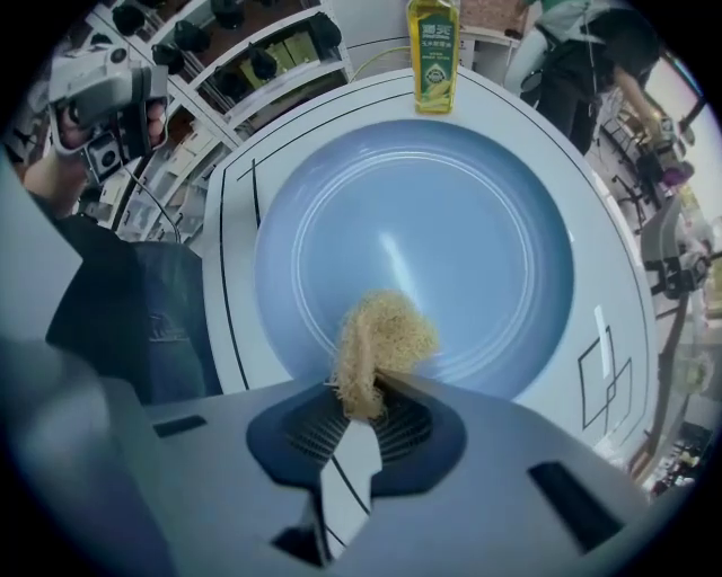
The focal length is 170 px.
In this image, the depth of pixel (x=410, y=242) is roughly 13.5 cm.
Taking depth into account, pixel (x=513, y=336) and pixel (x=276, y=254) are 20.3 cm apart.
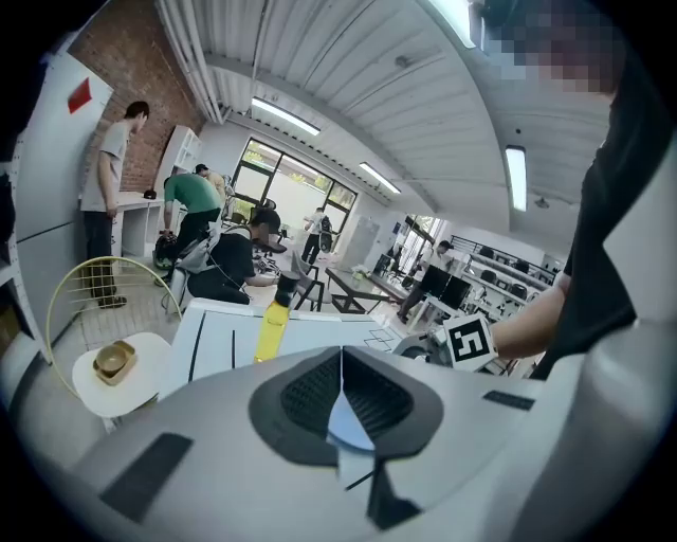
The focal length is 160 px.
In this image, the depth of pixel (x=475, y=351) is roughly 16.7 cm.
Taking depth into account, pixel (x=357, y=283) and pixel (x=213, y=333) are 156.3 cm apart.
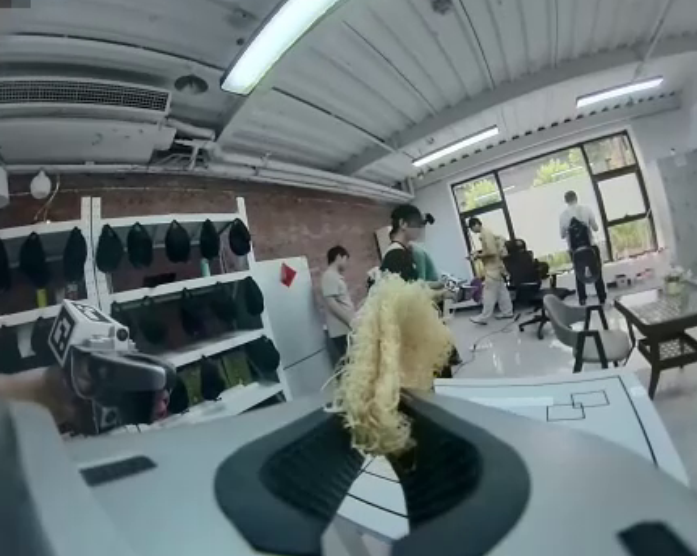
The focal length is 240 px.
In this image, the depth of pixel (x=536, y=172) is roughly 336.7 cm.
Taking depth into account, pixel (x=515, y=380) and pixel (x=298, y=220) are 276.2 cm apart.
